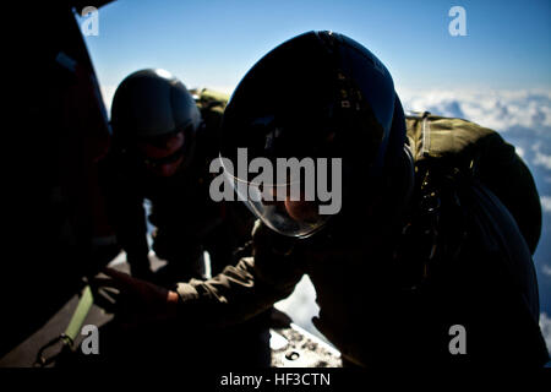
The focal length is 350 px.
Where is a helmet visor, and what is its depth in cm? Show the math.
Location: (281, 205)
Edge pixels: (224, 175), (323, 224)
Apparent size = sqrt((323 - 224)^2 + (224 - 175)^2) = 110 px
Real size: about 16.7 cm
Depth = focal length * real size / apparent size = 350 * 16.7 / 110 = 53.1 cm
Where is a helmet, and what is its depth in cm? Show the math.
Location: (314, 125)
Edge pixels: (260, 218), (363, 47)
Apparent size = sqrt((363 - 260)^2 + (218 - 47)^2) = 200 px
Real size: about 27.5 cm
Depth = focal length * real size / apparent size = 350 * 27.5 / 200 = 48.1 cm
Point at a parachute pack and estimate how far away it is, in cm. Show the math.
Location: (478, 164)
Edge pixels: (413, 114), (540, 211)
Apparent size = sqrt((540 - 413)^2 + (211 - 114)^2) = 160 px
Real size: about 28.0 cm
Depth = focal length * real size / apparent size = 350 * 28.0 / 160 = 61.2 cm
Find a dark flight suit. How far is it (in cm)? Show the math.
Location: (173, 206)
Edge pixels: (161, 282), (202, 93)
Apparent size = sqrt((202 - 161)^2 + (282 - 93)^2) = 193 px
Real size: about 66.8 cm
Depth = focal length * real size / apparent size = 350 * 66.8 / 193 = 121.1 cm
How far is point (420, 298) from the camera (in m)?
0.504
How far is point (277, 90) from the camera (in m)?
0.464
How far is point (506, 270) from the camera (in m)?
0.448
